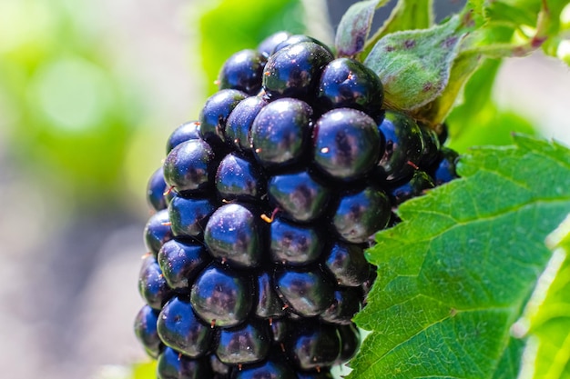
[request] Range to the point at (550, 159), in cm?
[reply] It's roughly 7.3 cm from the lens.
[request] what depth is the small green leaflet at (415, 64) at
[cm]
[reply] That's 8.2 cm.
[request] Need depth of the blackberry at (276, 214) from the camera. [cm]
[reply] I'd estimate 7.7 cm.
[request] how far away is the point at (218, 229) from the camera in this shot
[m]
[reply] Around 0.077 m.
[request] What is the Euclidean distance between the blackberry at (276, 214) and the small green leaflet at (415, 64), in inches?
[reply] Around 0.7 in.
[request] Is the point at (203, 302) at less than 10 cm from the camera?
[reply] Yes
